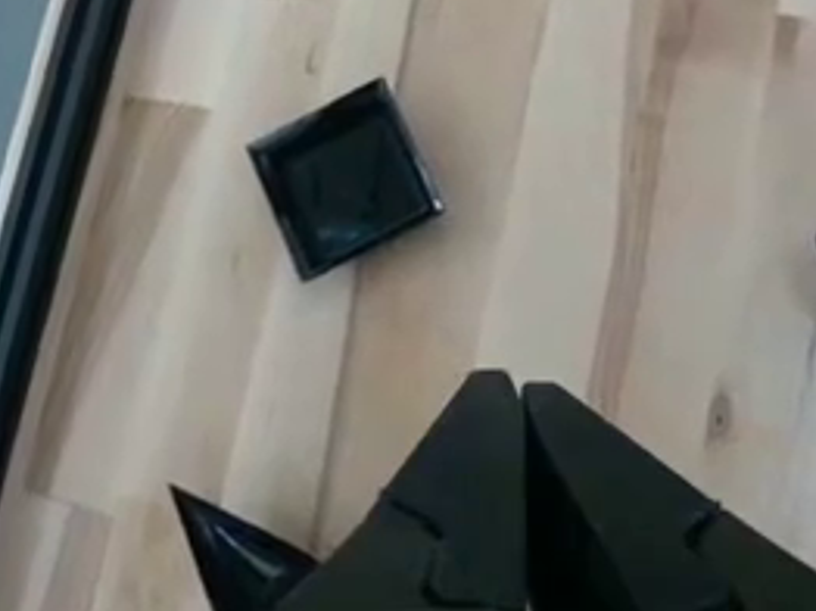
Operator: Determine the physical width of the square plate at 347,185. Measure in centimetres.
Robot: 5.9cm.
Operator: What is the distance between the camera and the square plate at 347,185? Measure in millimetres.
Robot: 398mm.
